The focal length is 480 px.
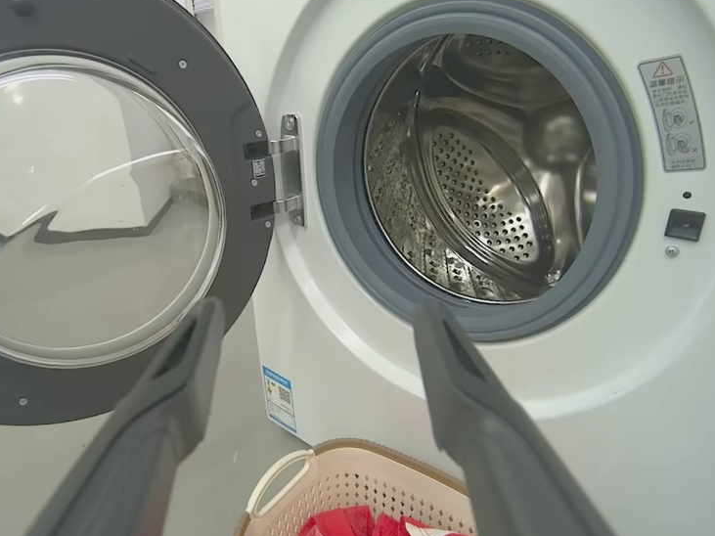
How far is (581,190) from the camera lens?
74.3 centimetres

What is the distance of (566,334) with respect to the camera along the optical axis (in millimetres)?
473

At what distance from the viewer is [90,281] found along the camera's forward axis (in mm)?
454

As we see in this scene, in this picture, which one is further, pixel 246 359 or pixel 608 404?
pixel 246 359

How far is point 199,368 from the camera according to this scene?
0.085m

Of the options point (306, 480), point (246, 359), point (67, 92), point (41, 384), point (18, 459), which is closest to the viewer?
point (67, 92)

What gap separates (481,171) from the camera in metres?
0.855

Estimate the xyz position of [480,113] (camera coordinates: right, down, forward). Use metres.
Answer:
(0.199, -0.255, 0.827)

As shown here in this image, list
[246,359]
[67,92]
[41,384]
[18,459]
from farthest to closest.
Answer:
[246,359] > [18,459] > [41,384] > [67,92]

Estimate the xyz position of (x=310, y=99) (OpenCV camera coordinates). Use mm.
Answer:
(-57, -198, 563)

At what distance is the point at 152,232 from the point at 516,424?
1.572 feet

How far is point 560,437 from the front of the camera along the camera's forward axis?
487mm

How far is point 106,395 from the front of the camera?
516mm

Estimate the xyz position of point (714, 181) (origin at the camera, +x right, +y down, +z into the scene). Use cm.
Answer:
(25.3, -6.2, 36.8)

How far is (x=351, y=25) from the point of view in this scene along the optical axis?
0.501 metres

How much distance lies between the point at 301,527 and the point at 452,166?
24.91 inches

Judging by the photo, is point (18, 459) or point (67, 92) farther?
point (18, 459)

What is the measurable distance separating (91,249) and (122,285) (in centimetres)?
5.4

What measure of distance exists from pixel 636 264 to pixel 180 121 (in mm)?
438

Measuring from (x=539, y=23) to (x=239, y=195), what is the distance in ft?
1.127

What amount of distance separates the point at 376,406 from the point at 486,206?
0.417m

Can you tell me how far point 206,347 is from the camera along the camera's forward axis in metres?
0.090

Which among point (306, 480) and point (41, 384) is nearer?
point (41, 384)
